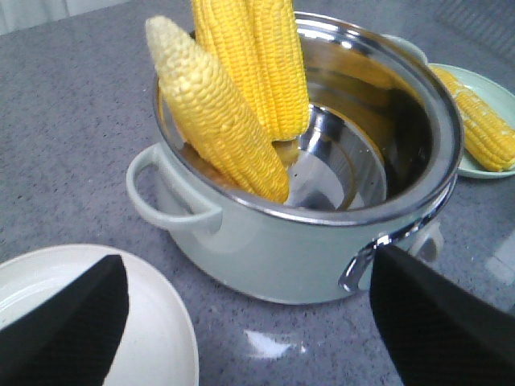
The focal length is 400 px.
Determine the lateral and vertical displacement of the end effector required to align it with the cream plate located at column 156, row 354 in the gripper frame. Left: 6.7 centimeters and down: 16.4 centimeters.
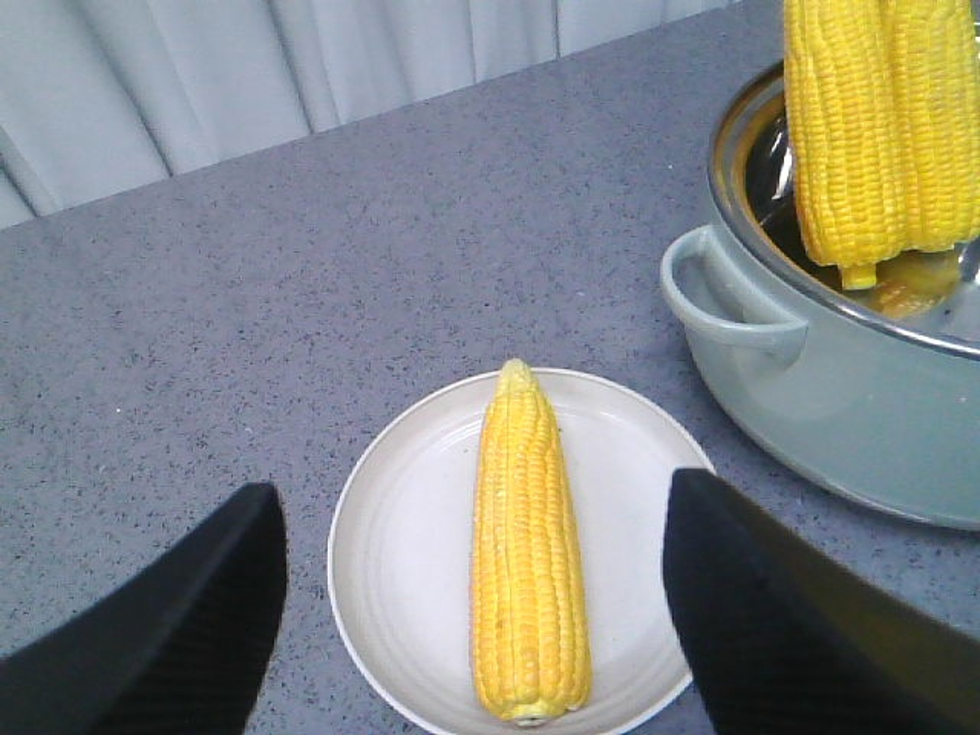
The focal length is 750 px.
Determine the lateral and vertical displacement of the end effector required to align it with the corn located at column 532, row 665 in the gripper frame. Right: 2.6 centimeters and down: 16.6 centimeters.
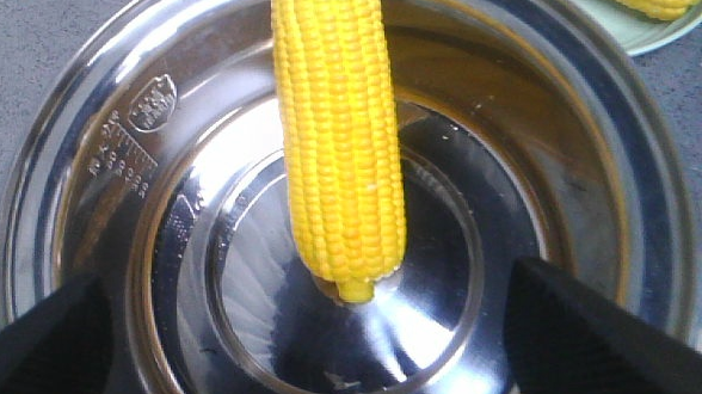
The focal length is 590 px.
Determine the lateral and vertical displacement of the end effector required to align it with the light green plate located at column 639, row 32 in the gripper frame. Right: 20.4 centimeters and up: 0.9 centimeters.
